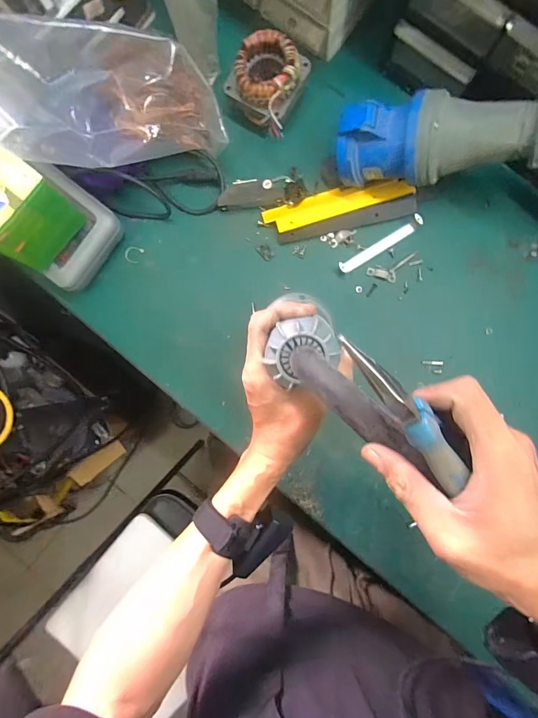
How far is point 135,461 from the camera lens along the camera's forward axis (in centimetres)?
128.6

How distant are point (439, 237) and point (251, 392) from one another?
1.199ft

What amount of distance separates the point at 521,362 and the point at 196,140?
0.541m

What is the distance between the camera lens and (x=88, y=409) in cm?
94.3

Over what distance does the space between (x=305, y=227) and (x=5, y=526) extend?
1436 mm

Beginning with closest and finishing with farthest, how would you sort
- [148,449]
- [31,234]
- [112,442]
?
[31,234] → [112,442] → [148,449]

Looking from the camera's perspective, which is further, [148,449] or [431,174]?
[148,449]

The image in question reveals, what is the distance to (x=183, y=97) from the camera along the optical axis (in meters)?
0.498

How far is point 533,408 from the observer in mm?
492

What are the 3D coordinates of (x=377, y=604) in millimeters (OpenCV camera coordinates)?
(155, 351, 524)

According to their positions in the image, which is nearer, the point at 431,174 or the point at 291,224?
the point at 431,174

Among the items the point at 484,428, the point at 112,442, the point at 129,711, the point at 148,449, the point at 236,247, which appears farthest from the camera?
the point at 148,449

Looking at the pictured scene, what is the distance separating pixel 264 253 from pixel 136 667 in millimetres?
467

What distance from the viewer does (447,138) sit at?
38.8 cm

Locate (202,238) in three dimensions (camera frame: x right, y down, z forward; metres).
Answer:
(-0.096, -0.175, 0.531)

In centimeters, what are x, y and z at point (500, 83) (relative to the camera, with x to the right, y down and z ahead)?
(26.5, -31.5, 41.9)

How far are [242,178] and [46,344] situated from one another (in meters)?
0.796

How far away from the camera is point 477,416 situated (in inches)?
7.86

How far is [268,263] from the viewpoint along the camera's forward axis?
0.528 meters

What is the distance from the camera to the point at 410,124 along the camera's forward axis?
0.399 m

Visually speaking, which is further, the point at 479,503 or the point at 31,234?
the point at 31,234

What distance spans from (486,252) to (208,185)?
39.6 centimetres

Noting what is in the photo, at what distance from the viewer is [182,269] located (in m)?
0.536
